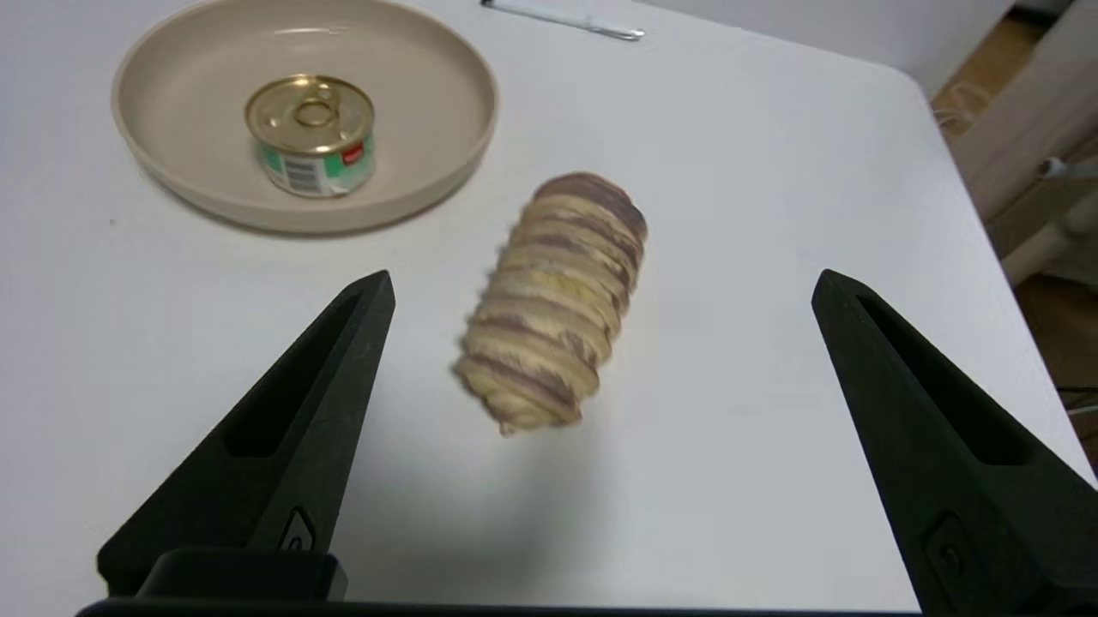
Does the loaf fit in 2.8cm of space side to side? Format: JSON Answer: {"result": false}
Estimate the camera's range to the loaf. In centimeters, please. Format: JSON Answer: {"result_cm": 24.8}
